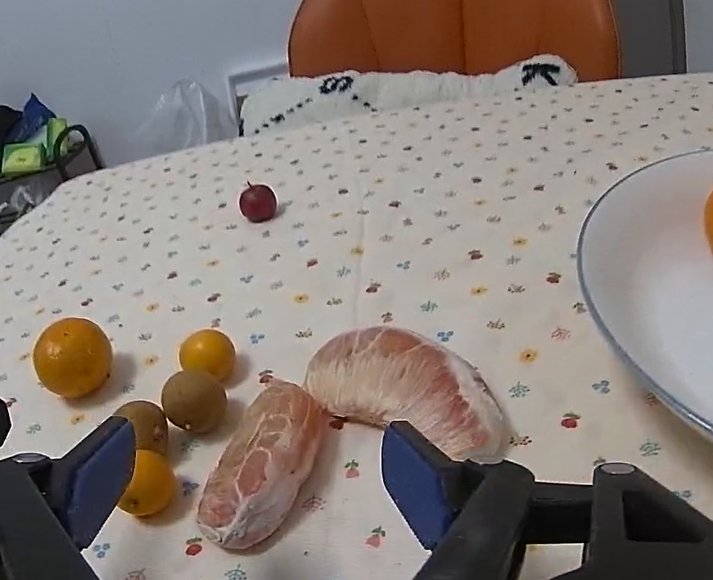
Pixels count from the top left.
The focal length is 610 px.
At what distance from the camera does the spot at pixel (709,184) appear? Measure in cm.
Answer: 26.4 centimeters
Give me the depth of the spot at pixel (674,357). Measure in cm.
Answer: 21.5 centimeters
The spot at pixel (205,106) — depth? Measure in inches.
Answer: 60.6 inches
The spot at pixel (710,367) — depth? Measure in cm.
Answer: 20.7 centimeters
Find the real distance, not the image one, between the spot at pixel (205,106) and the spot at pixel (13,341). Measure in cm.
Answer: 133.3 centimeters
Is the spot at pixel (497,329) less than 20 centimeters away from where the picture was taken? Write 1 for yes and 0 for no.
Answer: 0
